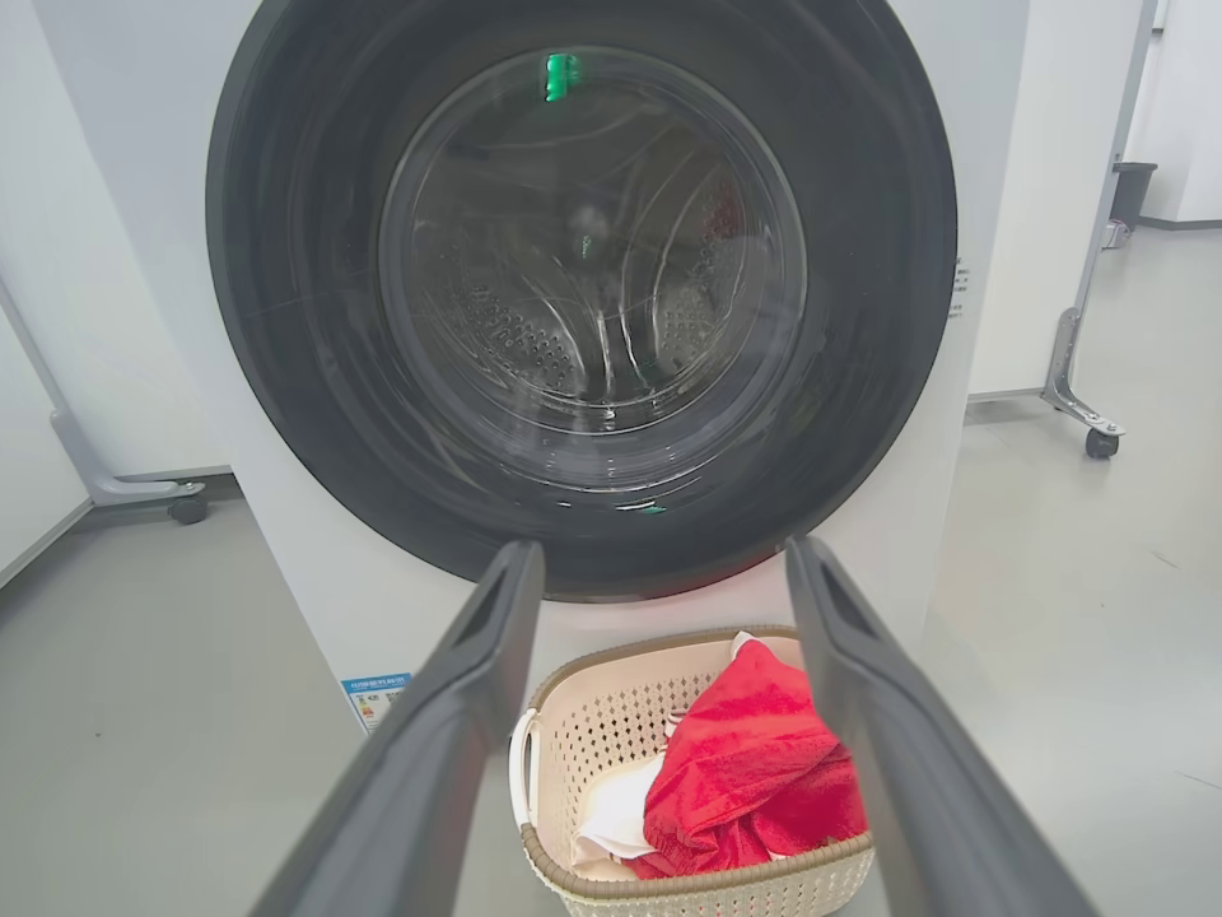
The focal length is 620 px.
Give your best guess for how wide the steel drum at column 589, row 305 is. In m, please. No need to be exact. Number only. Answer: 0.27
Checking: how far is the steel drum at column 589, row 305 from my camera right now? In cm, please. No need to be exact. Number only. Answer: 46
